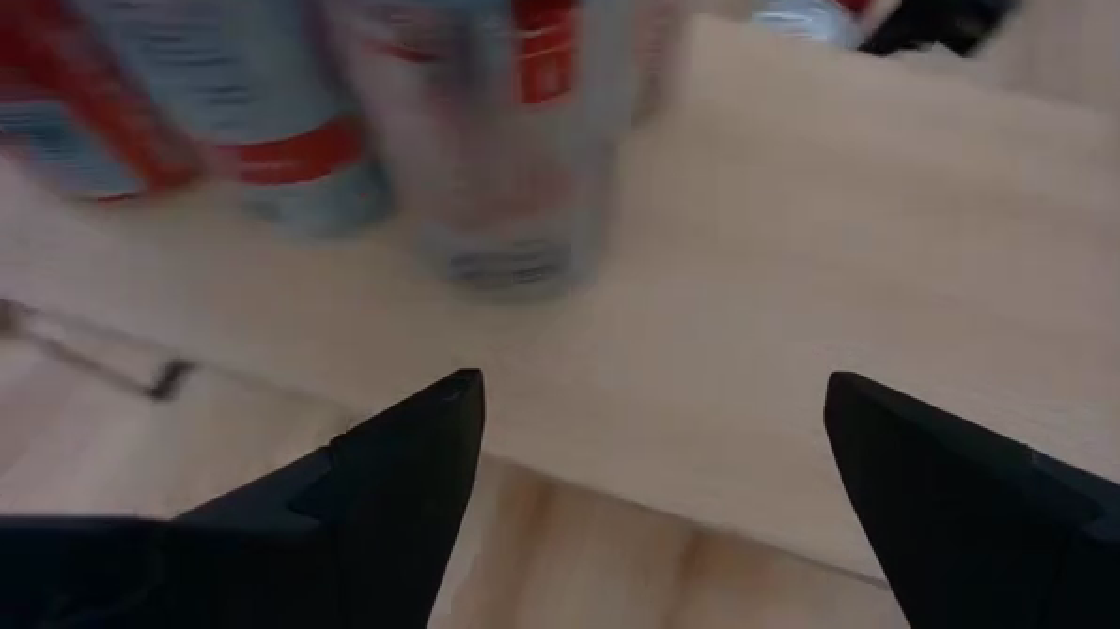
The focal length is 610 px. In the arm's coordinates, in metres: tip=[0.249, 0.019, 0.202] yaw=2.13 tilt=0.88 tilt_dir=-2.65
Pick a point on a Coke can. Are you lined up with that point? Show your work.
Coke can: pixel (202, 17)
Where the gripper would land if lowered straight down: (625, 489)
Error right in the image ≈ -0.087 m
Error up in the image ≈ 0.063 m
Image right, in the arm's axes = (cos(yaw), sin(yaw)) = (cos(2.13), sin(2.13)) = (-0.531, 0.848)
Image up, in the arm's axes = (-sin(yaw), cos(yaw)) = (-0.848, -0.531)
Move = error right × image right + error up × image up = -0.087 × (-0.531, 0.848) + 0.063 × (-0.848, -0.531) = (-0.007, -0.107) m
Target = tip + move = (0.249, 0.019) + (-0.007, -0.107) = (0.242, -0.088) m
Length of the move = √((-0.007)² + (-0.107)²) = 0.107 m
Lined up (within 0.02 m)? 0.107 ≥ 0.02, so no
